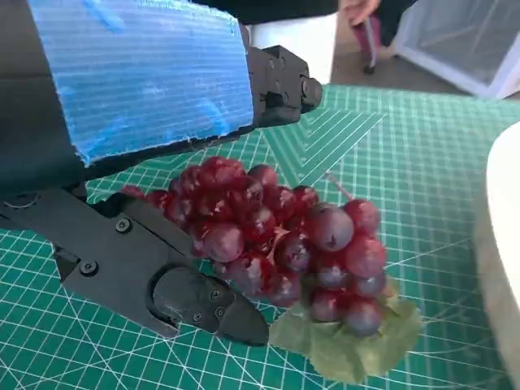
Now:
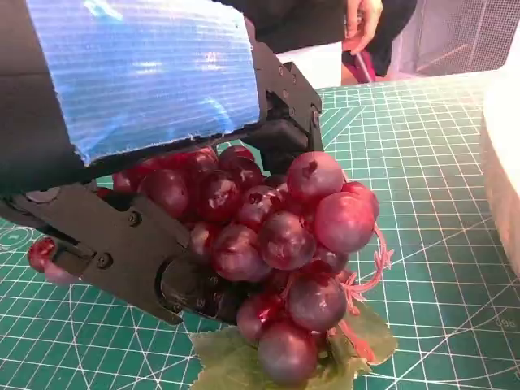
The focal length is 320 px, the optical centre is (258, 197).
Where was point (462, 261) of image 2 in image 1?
[445, 269]
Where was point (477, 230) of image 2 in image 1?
[460, 247]
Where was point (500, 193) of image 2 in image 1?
[486, 239]
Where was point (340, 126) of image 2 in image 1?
[360, 131]
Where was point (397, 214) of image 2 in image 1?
[400, 223]
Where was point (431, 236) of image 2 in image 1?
[424, 246]
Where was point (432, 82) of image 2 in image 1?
[444, 99]
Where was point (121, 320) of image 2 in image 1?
hidden
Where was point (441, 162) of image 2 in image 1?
[441, 182]
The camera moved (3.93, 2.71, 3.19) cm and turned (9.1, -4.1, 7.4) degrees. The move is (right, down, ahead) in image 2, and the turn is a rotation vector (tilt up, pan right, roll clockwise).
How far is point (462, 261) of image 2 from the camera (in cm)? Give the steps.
Same point in image 1: (445, 269)
Lens distortion: small
With the camera's turn undone = (445, 269) rotated by (-9.1, 4.1, -7.4) degrees = (499, 300)
Shift in y = 300 - 261 = 39 px
Pixels from centre = 300 - 197 = 103 px
Depth = (focal length * move down - pixels from centre * move ahead) / shift = (320 * 2.71 - 103 * 3.19) / 39 = (867.2 - 328.57) / 39 = 538.63 / 39 = 13.8 cm
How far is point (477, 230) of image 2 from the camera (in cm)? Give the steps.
Same point in image 1: (460, 247)
Lens distortion: small
With the camera's turn undone = (460, 247) rotated by (-9.1, 4.1, -7.4) degrees = (510, 274)
Shift in y = 274 - 230 = 44 px
Pixels from centre = 274 - 197 = 77 px
Depth = (focal length * move down - pixels from centre * move ahead) / shift = (320 * 2.71 - 77 * 3.19) / 44 = (867.2 - 245.63) / 44 = 621.57 / 44 = 14.1 cm
